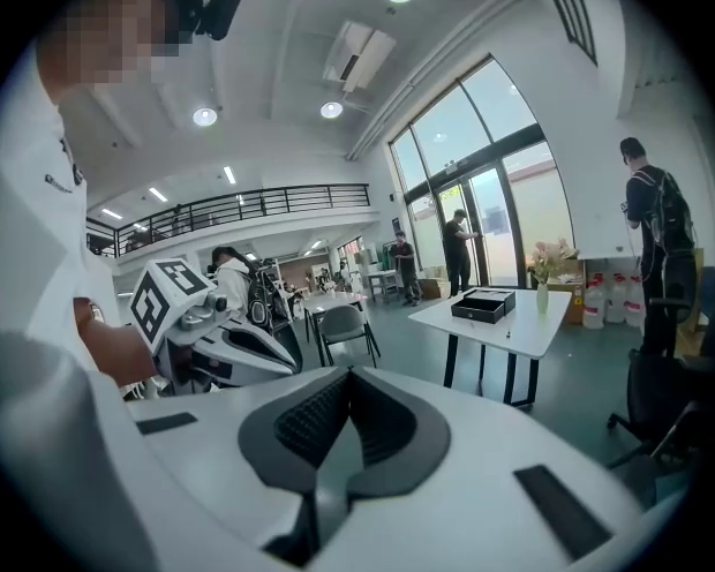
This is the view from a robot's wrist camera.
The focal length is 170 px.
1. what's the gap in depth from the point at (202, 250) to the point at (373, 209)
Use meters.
1.57 m
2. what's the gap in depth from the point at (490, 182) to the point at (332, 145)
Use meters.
2.16 m
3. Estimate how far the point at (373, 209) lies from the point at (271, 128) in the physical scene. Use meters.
4.05 m
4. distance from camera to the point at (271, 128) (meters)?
3.77 m
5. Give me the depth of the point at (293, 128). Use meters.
4.03 m
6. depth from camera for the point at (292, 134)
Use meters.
4.08 m
